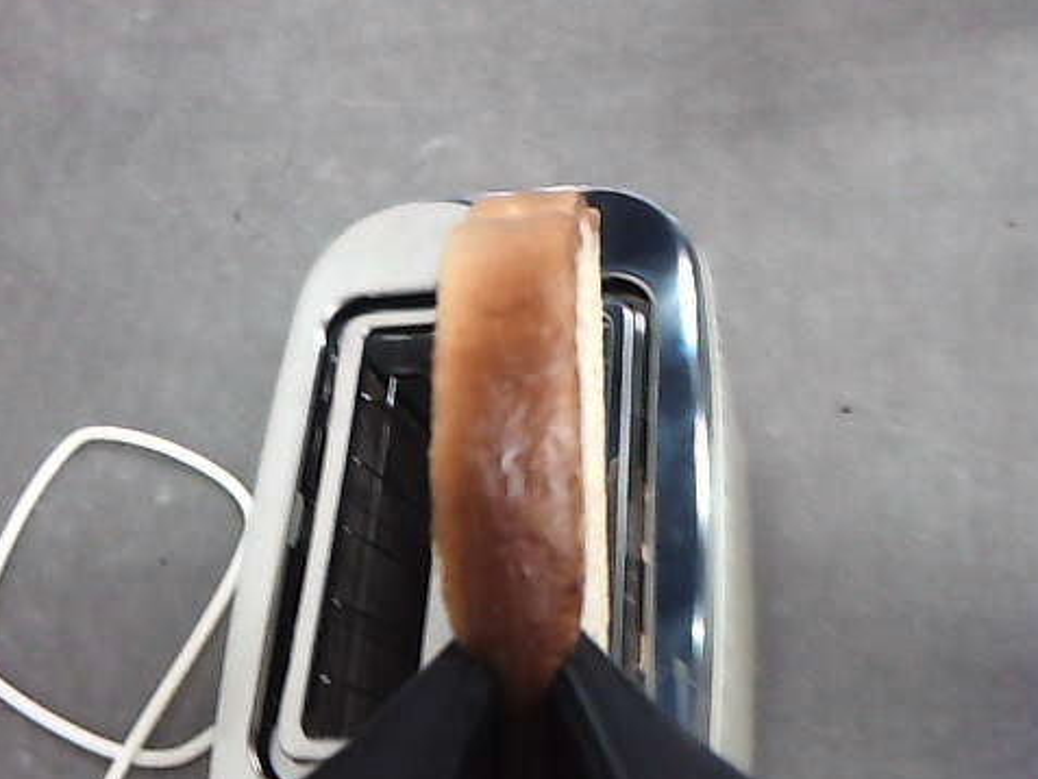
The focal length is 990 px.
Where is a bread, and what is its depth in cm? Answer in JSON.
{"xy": [516, 357], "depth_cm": 10.7}
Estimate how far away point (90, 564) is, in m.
0.58
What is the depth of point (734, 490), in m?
0.38
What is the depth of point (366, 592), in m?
0.35
